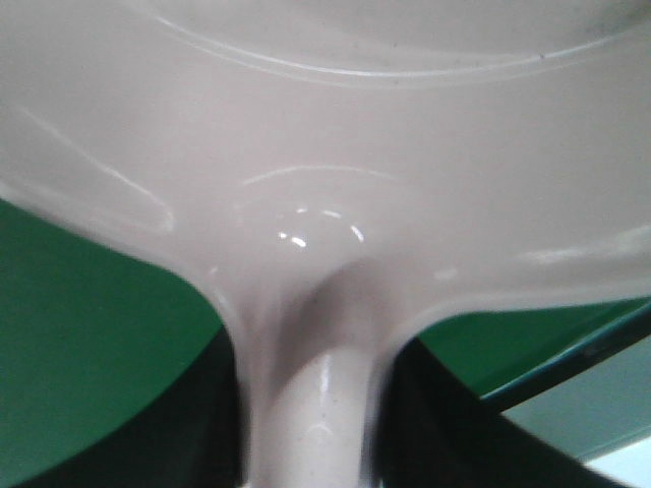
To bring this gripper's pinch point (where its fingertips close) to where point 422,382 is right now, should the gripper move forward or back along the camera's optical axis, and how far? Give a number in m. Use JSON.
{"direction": "back", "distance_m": 0.036}

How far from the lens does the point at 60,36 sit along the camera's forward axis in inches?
4.44

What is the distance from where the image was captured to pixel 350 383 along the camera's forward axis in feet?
0.28

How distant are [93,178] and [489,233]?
0.09 metres

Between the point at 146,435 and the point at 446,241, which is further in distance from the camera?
the point at 446,241

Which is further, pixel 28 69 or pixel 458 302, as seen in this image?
pixel 458 302

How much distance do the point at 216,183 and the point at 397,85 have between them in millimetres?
48

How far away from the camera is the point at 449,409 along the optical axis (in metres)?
0.08

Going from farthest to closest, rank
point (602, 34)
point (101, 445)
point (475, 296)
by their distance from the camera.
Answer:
point (475, 296), point (602, 34), point (101, 445)

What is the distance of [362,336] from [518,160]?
0.178ft

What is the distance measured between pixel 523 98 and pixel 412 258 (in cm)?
4.4

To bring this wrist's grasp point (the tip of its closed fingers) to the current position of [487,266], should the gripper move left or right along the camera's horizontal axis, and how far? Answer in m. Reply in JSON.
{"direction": "right", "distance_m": 0.041}

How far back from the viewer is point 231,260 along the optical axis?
11.7cm

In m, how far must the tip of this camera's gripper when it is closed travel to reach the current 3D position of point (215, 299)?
0.07

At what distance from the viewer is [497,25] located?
0.11 metres

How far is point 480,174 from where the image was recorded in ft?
0.39

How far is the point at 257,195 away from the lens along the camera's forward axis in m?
0.12

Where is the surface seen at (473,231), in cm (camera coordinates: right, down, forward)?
(3.7, 0.2, 11.6)

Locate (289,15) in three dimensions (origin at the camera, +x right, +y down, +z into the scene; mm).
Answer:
(-5, -46, 111)

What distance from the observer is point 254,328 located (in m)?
0.10

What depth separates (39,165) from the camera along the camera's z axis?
0.411ft

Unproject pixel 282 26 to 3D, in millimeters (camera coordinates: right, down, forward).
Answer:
(-7, -44, 113)

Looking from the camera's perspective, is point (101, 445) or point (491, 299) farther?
point (491, 299)

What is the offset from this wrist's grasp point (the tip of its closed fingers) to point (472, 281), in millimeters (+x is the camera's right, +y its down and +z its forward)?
(39, -16, 1)

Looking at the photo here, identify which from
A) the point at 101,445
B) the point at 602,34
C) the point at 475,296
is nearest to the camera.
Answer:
the point at 101,445

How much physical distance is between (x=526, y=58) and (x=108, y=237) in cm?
12.8

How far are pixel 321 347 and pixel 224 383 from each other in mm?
27
